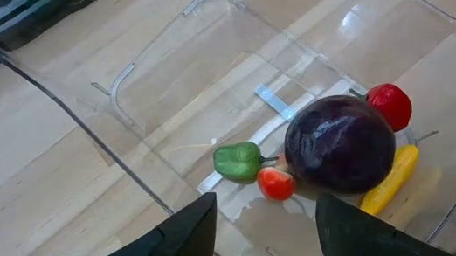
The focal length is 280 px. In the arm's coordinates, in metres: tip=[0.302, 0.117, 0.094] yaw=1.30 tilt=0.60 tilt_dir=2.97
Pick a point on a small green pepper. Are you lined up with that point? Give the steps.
Small green pepper: pixel (238, 158)
Going straight down, the gripper lands at: (265, 218)
Gap right in the image ≈ -0.018 m
Gap up in the image ≈ 0.040 m
Image right, in the arm's axes = (cos(yaw), sin(yaw)) = (cos(1.30), sin(1.30)) = (0.267, 0.964)
Image up, in the arm's axes = (-sin(yaw), cos(yaw)) = (-0.964, 0.267)
Move = gap right × image right + gap up × image up = -0.018 × (0.267, 0.964) + 0.040 × (-0.964, 0.267) = (-0.043, -0.007) m
Goal = tip + move = (0.302, 0.117) + (-0.043, -0.007) = (0.259, 0.110) m
Distance to move = √((-0.043)² + (-0.007)²) = 0.044 m
Lined up (within 0.02 m)? 0.044 ≥ 0.02, so no
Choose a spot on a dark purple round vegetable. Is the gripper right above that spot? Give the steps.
Dark purple round vegetable: pixel (339, 142)
Going straight down, the gripper lands at: (265, 218)
Gap right in the image ≈ 0.044 m
Gap up in the image ≈ 0.040 m
Image right, in the arm's axes = (cos(yaw), sin(yaw)) = (cos(1.30), sin(1.30)) = (0.267, 0.964)
Image up, in the arm's axes = (-sin(yaw), cos(yaw)) = (-0.964, 0.267)
Move = gap right × image right + gap up × image up = 0.044 × (0.267, 0.964) + 0.040 × (-0.964, 0.267) = (-0.027, 0.053) m
Goal = tip + move = (0.302, 0.117) + (-0.027, 0.053) = (0.275, 0.170) m
Distance to move = √((-0.027)² + 0.053²) = 0.059 m
Lined up (within 0.02 m)? 0.059 ≥ 0.02, so no
